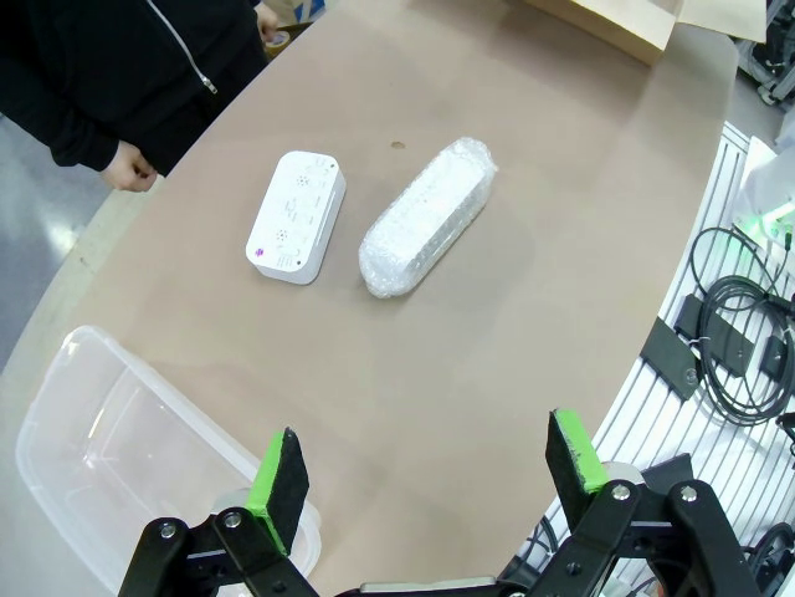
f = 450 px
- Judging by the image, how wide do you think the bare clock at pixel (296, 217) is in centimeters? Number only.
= 8.0
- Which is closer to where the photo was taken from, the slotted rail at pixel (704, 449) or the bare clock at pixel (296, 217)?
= bare clock
